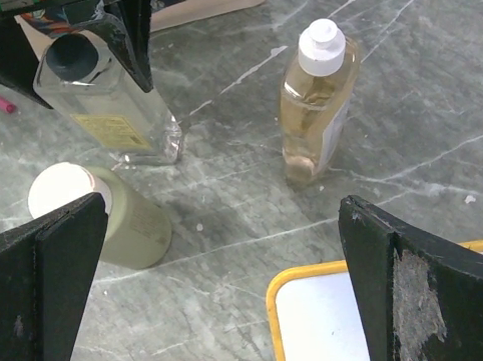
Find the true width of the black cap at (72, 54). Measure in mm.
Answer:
34 mm
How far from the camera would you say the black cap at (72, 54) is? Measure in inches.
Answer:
11.5 in
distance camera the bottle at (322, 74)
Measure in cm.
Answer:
26.5 cm
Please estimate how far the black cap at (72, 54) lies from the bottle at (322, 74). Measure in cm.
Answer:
18.2 cm
